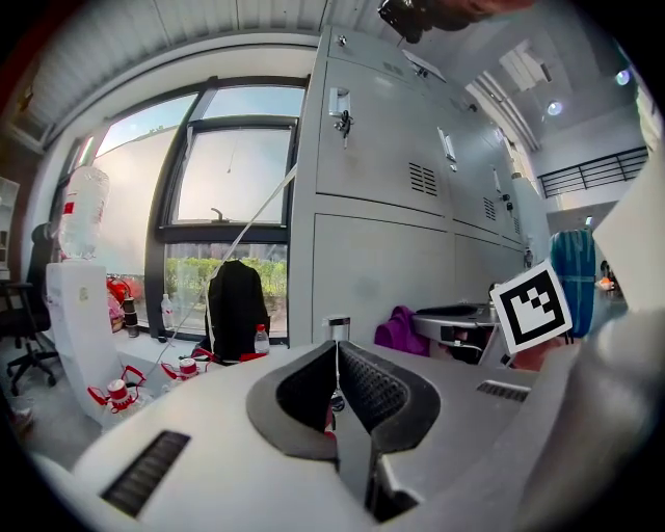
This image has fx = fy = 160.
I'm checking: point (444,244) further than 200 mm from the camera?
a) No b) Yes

b

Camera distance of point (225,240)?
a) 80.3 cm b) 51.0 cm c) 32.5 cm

a

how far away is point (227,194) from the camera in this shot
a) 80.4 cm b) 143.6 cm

a

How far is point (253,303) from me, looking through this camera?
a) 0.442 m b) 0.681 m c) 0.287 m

b

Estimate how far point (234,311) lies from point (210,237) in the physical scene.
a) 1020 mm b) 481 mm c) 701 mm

b

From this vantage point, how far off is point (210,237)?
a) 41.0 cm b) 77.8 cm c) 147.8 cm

b

